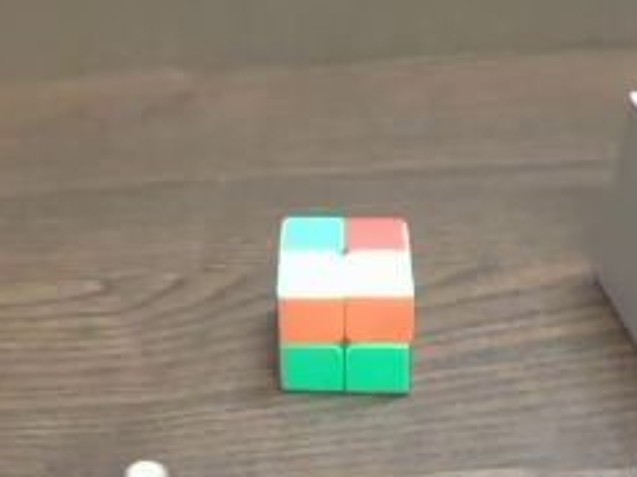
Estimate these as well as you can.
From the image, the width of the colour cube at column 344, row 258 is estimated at 48 millimetres.
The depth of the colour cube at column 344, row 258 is 320 millimetres.
